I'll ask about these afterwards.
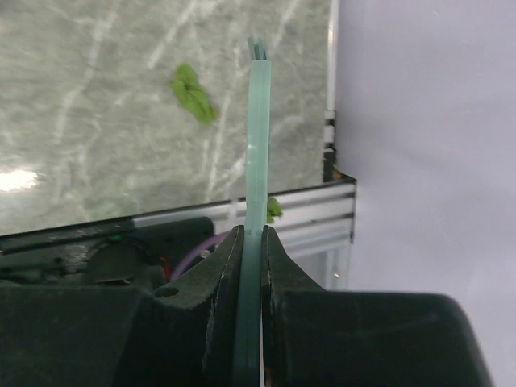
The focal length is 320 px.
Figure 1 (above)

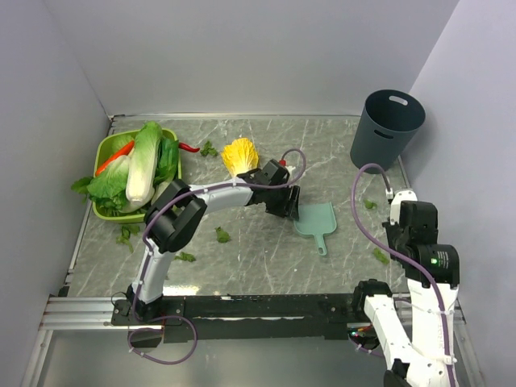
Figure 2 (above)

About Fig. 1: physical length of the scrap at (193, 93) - 59 mm
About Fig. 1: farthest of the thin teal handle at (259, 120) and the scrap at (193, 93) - the scrap
